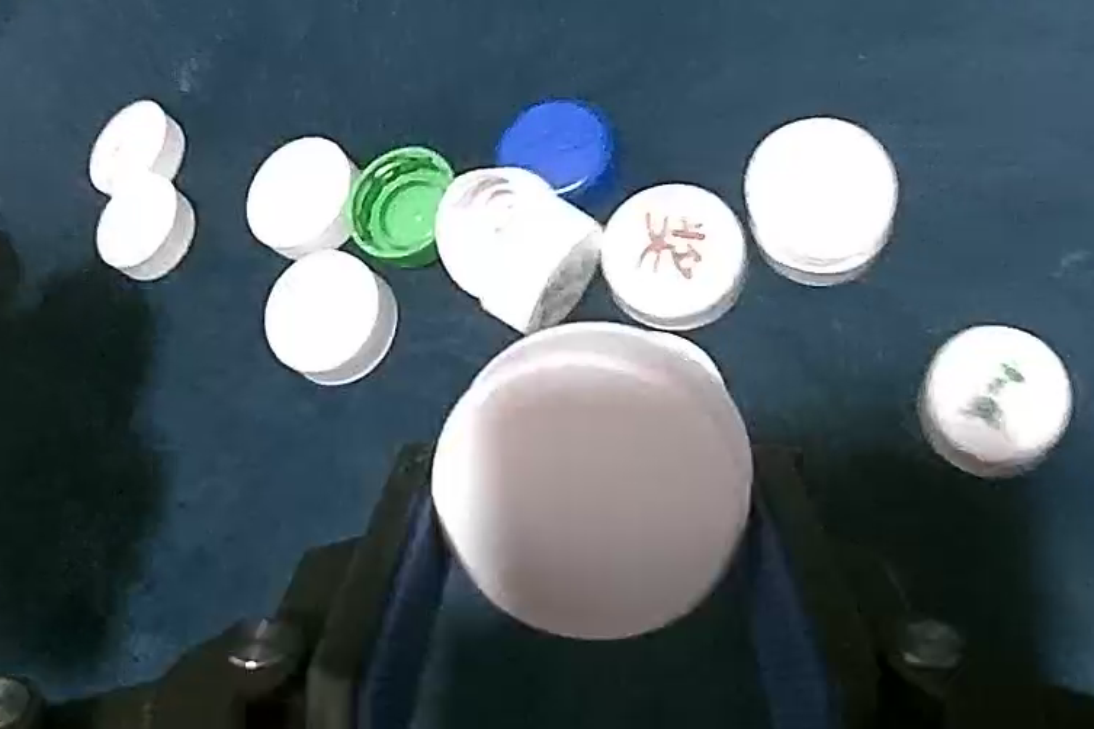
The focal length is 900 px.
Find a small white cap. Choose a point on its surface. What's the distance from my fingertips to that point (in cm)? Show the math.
Where the fingertips would meet: at (597, 535), depth ≈ 12.9 cm
Small white cap: at (331, 317), depth ≈ 21.7 cm
Forward = object depth − fingertip depth = 21.7 − 12.9 = 8.8 cm
Right of the fingertips ≈ -6.5 cm
Down from the fingertips ≈ -2.9 cm
Straight-line distance = √(forward² + right² + down²) = √(8.8² + (-6.5)² + (-2.9)²) = 11.3 cm
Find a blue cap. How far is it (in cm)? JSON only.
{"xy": [558, 140], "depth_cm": 22.0}
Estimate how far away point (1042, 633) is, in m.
0.160
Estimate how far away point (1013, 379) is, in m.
0.175
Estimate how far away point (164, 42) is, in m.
0.292
